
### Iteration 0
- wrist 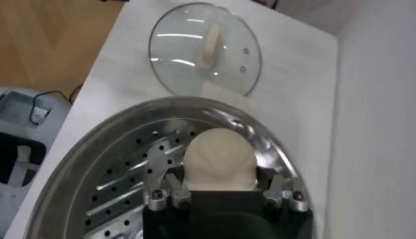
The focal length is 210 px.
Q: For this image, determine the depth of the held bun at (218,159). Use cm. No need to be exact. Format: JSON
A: {"estimate_cm": 22}
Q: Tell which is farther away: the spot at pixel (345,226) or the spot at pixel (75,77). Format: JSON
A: {"estimate": "spot at pixel (75,77)"}
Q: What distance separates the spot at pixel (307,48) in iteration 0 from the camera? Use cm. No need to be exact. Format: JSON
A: {"estimate_cm": 60}

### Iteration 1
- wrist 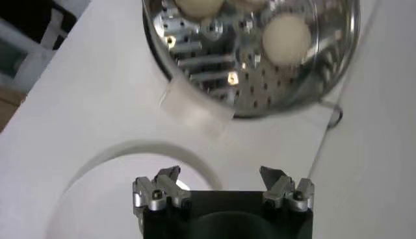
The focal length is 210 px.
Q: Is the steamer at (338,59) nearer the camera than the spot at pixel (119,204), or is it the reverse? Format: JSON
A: {"estimate": "steamer at (338,59)"}
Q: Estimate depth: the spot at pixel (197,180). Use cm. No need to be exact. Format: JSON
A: {"estimate_cm": 44}

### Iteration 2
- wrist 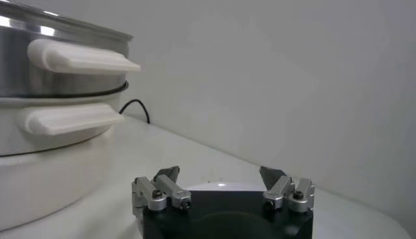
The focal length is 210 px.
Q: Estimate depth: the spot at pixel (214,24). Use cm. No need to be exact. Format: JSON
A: {"estimate_cm": 50}
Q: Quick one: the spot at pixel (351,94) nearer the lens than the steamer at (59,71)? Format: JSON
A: {"estimate": false}
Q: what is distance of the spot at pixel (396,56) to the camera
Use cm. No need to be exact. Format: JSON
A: {"estimate_cm": 38}
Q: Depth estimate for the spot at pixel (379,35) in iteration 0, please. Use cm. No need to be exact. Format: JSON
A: {"estimate_cm": 50}
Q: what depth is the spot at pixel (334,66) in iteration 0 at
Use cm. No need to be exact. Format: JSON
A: {"estimate_cm": 60}
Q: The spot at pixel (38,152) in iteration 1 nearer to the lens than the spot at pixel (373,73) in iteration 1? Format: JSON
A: {"estimate": true}
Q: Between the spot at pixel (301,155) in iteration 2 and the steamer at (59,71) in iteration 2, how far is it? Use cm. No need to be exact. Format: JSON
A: {"estimate_cm": 46}
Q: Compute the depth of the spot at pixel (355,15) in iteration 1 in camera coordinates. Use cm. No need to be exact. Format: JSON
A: {"estimate_cm": 29}
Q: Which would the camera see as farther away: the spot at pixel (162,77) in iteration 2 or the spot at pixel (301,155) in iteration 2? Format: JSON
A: {"estimate": "spot at pixel (162,77) in iteration 2"}
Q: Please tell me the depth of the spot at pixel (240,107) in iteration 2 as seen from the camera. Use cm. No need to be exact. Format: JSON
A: {"estimate_cm": 51}
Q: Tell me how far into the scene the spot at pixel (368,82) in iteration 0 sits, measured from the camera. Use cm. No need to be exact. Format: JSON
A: {"estimate_cm": 49}
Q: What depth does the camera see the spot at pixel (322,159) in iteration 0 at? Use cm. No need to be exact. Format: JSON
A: {"estimate_cm": 52}
